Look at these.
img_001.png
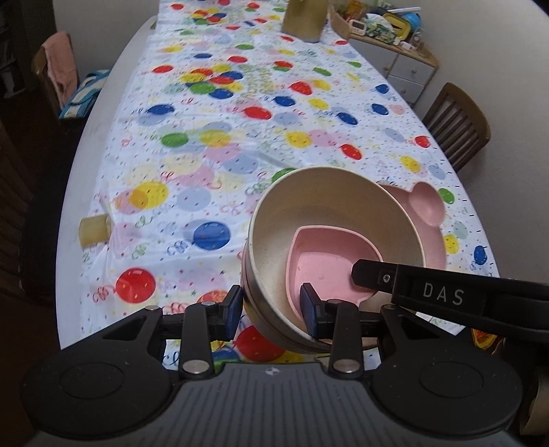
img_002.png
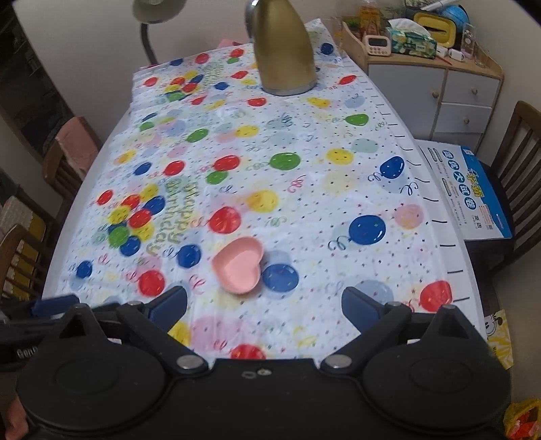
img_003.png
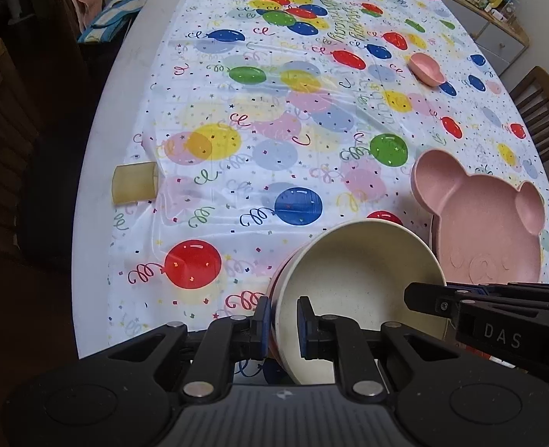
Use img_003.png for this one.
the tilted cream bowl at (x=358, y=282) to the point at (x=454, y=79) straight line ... 47 cm
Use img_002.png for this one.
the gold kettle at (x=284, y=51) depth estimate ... 44 cm
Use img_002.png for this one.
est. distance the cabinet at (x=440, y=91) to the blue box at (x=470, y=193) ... 35 cm
